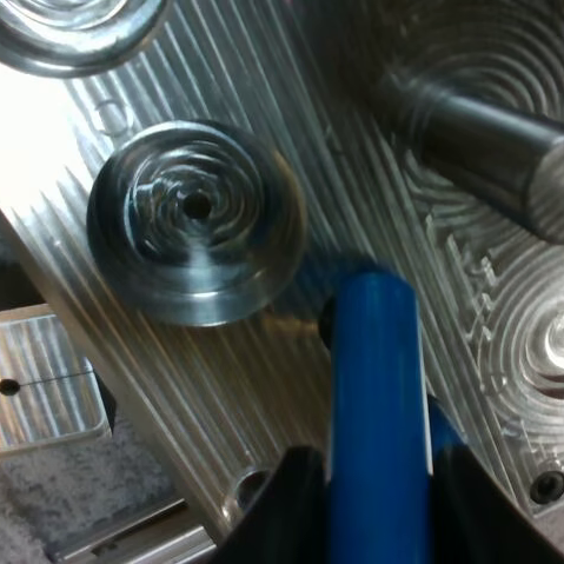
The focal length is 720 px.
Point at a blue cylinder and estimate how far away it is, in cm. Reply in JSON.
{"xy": [379, 464], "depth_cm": 10.3}
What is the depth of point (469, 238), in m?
0.151
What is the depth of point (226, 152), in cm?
13.4
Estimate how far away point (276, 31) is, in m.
0.127
